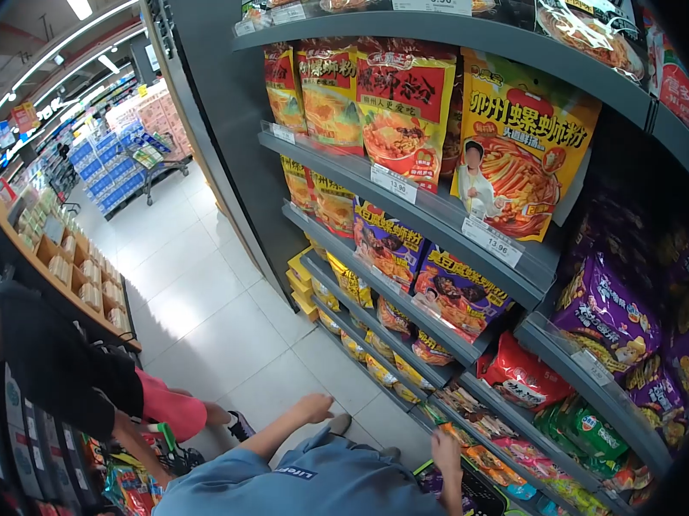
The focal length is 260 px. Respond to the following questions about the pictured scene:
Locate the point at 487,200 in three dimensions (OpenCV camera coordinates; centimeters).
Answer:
(22.0, -8.7, 35.4)

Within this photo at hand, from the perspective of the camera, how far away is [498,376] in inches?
20.88

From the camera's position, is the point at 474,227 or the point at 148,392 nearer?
the point at 474,227

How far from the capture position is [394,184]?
16.99 inches

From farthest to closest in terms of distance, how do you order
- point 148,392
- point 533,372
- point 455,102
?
point 148,392
point 533,372
point 455,102

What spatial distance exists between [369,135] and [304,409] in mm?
574

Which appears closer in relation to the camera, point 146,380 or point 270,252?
point 146,380

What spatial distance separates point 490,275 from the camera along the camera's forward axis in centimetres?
35.9

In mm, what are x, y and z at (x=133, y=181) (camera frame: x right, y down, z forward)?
(-3321, -1214, 3043)

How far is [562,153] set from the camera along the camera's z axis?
9.22 inches

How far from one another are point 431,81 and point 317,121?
0.947 ft

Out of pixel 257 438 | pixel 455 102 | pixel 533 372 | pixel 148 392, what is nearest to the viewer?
pixel 455 102

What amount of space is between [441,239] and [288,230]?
94.9 cm

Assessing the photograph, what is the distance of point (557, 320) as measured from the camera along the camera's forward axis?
29.9cm

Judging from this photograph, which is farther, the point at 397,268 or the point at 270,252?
the point at 270,252

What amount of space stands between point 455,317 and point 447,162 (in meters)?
0.341

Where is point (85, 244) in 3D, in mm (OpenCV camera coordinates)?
(-2455, -116, 1589)

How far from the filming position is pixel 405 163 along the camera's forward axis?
0.415 metres

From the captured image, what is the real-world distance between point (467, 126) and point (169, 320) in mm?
2371

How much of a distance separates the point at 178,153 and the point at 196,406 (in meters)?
4.031

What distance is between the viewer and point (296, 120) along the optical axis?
0.584m

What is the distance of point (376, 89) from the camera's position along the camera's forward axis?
1.167 feet

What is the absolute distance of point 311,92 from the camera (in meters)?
0.471
